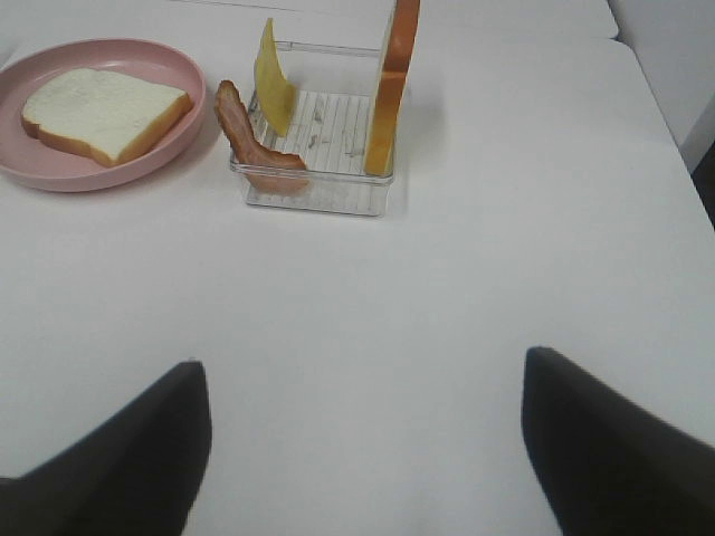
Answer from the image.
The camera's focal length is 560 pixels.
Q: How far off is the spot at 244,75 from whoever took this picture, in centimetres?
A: 59.2 centimetres
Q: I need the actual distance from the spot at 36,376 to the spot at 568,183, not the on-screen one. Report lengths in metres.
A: 0.444 metres
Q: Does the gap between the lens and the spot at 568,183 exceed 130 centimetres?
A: No
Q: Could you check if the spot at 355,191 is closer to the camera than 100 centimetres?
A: Yes
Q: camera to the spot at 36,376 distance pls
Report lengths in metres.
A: 0.365 metres
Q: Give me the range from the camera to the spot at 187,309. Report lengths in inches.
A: 15.8 inches
